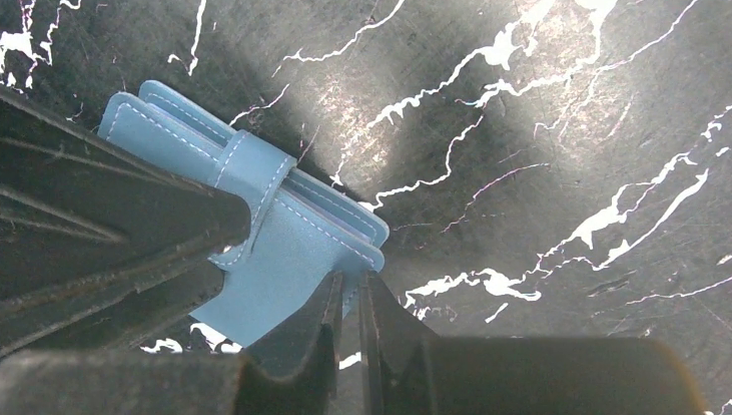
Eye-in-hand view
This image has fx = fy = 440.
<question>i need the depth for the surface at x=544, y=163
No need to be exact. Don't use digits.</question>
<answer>One hundred forty-three millimetres.</answer>
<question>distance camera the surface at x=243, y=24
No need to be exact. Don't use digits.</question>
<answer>One hundred forty-six millimetres.</answer>
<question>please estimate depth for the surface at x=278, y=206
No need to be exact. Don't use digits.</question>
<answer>One hundred fifty millimetres.</answer>
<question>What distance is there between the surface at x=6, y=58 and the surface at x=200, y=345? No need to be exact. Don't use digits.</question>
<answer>One hundred forty-four millimetres.</answer>
